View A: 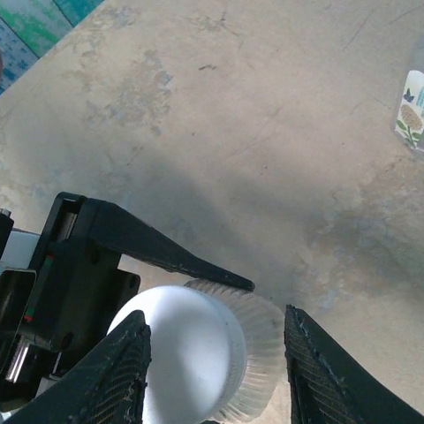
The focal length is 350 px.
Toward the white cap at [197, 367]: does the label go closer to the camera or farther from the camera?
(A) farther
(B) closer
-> B
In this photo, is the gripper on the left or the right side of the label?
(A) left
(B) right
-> A
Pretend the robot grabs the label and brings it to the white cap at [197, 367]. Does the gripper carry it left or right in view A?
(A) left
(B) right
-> A
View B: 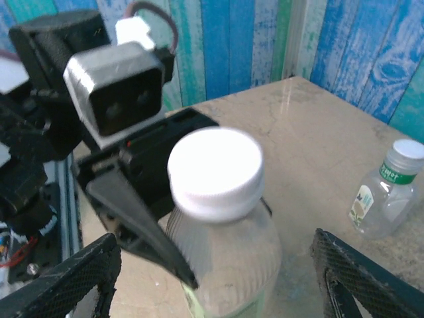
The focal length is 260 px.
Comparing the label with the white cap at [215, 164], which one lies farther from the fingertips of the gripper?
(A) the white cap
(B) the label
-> B
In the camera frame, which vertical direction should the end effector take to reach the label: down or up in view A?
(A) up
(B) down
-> A
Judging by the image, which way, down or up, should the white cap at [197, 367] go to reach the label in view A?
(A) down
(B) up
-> B
